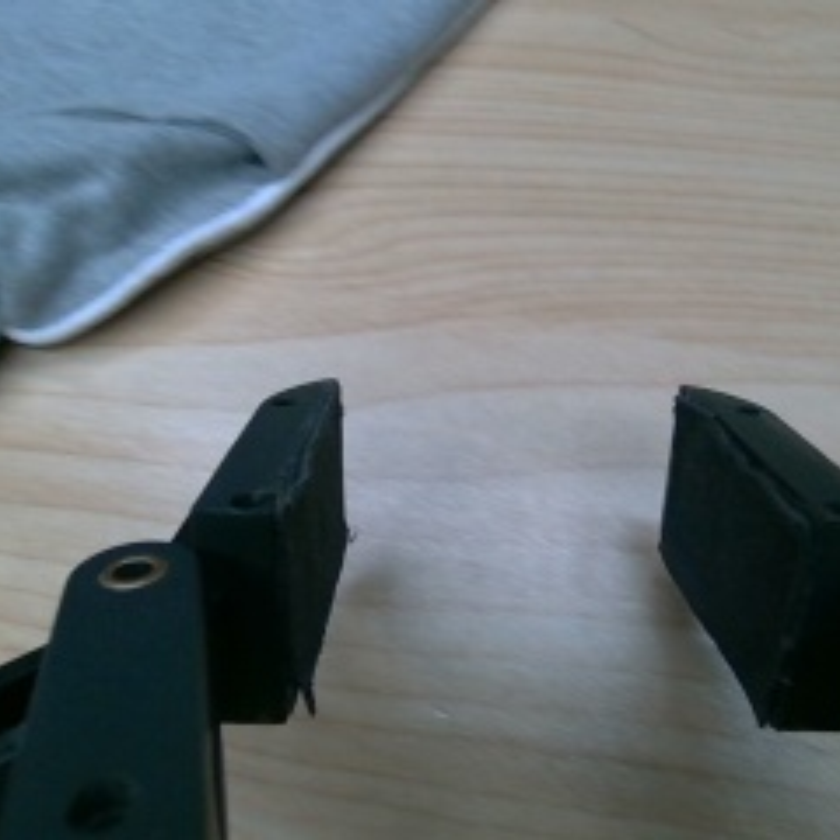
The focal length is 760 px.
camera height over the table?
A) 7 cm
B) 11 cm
B
